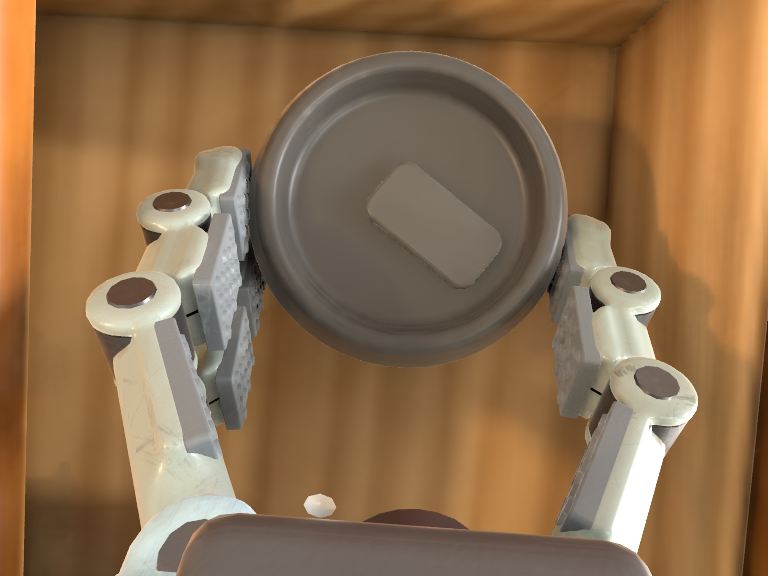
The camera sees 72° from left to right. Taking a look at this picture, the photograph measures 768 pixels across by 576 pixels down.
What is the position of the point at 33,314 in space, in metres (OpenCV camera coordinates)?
(-0.146, 0.011, 0.220)

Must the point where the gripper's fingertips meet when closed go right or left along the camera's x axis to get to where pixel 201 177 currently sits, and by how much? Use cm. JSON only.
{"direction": "left", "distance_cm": 4.8}

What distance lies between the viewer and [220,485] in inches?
2.72

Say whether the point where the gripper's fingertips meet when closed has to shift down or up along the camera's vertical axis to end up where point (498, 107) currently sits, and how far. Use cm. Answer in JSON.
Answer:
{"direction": "up", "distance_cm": 3.2}

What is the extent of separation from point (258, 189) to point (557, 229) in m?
0.073

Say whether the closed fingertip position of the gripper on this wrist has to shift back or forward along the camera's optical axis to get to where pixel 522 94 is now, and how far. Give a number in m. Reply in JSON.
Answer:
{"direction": "forward", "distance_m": 0.069}

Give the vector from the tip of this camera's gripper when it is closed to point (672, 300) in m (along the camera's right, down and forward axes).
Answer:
(0.083, 0.016, 0.017)

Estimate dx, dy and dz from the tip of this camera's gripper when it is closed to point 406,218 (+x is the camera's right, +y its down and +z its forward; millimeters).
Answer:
(0, -5, -14)

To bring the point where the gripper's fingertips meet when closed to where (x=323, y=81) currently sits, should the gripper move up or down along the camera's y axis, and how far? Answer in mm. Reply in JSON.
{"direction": "up", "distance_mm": 38}

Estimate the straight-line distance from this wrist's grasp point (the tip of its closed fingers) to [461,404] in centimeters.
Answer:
10.1

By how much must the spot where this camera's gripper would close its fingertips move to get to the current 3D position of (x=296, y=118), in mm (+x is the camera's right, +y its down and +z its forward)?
(-27, -28, -17)

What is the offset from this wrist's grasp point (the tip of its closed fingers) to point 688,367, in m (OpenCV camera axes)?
(0.082, 0.036, 0.007)

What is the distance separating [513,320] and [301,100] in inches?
2.92

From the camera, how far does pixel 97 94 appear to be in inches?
8.47

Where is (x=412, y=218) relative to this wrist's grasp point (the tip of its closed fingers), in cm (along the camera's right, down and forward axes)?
(0.1, -0.5, -1.4)

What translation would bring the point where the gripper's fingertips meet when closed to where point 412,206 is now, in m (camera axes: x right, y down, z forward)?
(0.001, -0.008, -0.014)

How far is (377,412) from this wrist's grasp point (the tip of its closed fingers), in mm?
101

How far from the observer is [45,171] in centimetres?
21.7

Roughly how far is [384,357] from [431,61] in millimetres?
73

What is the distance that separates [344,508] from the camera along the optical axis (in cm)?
22.4
